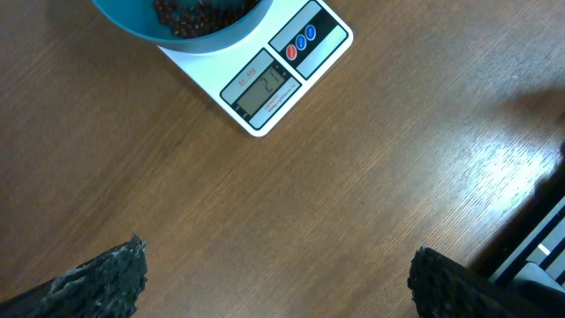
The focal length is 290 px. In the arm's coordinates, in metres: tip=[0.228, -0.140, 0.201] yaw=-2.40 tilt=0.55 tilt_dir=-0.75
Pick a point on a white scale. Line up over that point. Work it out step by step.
White scale: at (258, 75)
Spot straight below the gripper: (291, 208)
Error right in the image ≈ -0.035 m
Error up in the image ≈ 0.136 m
Image right, in the arm's axes = (cos(yaw), sin(yaw)) = (cos(-2.40), sin(-2.40)) = (-0.737, -0.675)
Image up, in the arm's axes = (-sin(yaw), cos(yaw)) = (0.675, -0.737)
Move = error right × image right + error up × image up = -0.035 × (-0.737, -0.675) + 0.136 × (0.675, -0.737) = (0.118, -0.077) m
Target = tip + move = (0.228, -0.140) + (0.118, -0.077) = (0.346, -0.217) m
Length of the move = √(0.118² + (-0.077)²) = 0.141 m
Lined up already (within 0.02 m)? 0.141 ≥ 0.02, so no
